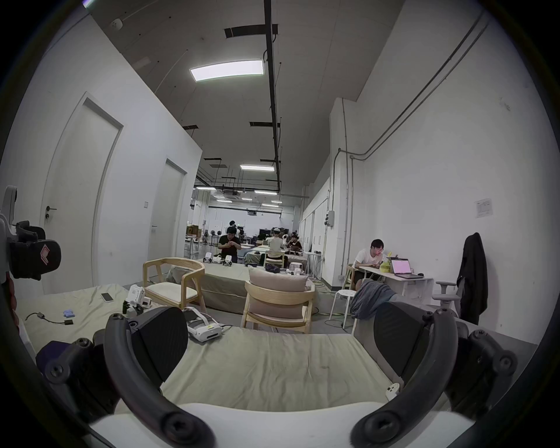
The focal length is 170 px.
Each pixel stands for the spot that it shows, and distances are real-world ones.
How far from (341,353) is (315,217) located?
5.687 metres

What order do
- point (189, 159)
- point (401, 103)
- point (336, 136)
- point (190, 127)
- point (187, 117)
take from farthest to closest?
point (190, 127) > point (187, 117) > point (336, 136) > point (189, 159) > point (401, 103)

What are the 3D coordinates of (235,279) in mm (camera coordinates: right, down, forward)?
(-549, 674, 1916)

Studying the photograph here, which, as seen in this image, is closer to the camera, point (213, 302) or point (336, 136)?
point (213, 302)

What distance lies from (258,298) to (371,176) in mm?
3506

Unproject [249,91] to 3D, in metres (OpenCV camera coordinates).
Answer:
(-0.910, -3.963, 3.858)

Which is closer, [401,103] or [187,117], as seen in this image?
[401,103]

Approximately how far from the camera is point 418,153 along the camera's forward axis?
5.610ft

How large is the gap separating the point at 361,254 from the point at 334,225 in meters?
1.322

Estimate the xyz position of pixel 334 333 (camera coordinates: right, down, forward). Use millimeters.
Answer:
(635, 1268, 1597)

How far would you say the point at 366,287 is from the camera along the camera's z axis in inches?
31.68

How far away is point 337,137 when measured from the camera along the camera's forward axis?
157.53 inches

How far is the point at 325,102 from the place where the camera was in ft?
13.630

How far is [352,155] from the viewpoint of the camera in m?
3.677

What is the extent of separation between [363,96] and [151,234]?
6070 mm

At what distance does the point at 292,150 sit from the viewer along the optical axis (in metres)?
7.149

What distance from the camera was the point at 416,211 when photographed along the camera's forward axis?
1797 mm

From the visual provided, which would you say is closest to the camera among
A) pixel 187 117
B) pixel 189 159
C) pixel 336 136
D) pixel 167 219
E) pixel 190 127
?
pixel 167 219

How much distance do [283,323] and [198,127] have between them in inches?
291.19

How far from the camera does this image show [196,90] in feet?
11.832

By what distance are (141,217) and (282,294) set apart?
8.475 ft

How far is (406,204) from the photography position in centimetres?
204.0
